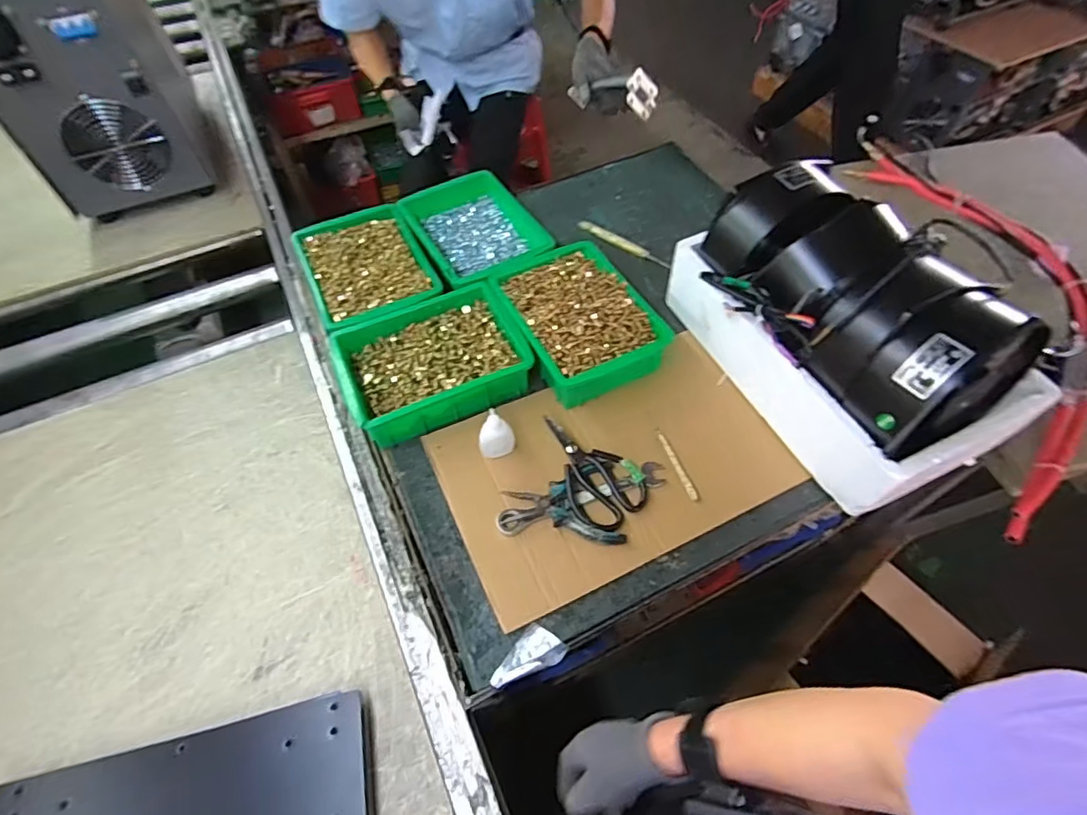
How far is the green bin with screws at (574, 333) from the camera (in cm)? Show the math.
Edges: (555, 248), (625, 385)
Actual size across the view ≈ 23.0 cm
Apparent size = √((625 - 555)² + (385 - 248)²) = 154 px
Focal length ≈ 540 px
Distance from the camera = focal length · actual size / apparent size = 540 · 23.0 / 154 = 80.6 cm
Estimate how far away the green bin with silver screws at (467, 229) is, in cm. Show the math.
Edges: (428, 255), (525, 206)
Actual size across the view ≈ 18.5 cm
Apparent size = √((525 - 428)² + (255 - 206)²) = 109 px
Distance from the camera = focal length · actual size / apparent size = 540 · 18.5 / 109 = 91.7 cm
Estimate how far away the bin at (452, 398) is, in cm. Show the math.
Edges: (344, 401), (526, 336)
Actual size across the view ≈ 27.6 cm
Apparent size = √((526 - 344)² + (401 - 336)²) = 193 px
Distance from the camera = focal length · actual size / apparent size = 540 · 27.6 / 193 = 77.2 cm
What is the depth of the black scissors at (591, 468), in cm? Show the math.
Edges: (546, 418), (617, 532)
Actual size across the view ≈ 16.8 cm
Apparent size = √((617 - 546)² + (532 - 418)²) = 134 px
Distance from the camera = focal length · actual size / apparent size = 540 · 16.8 / 134 = 67.7 cm
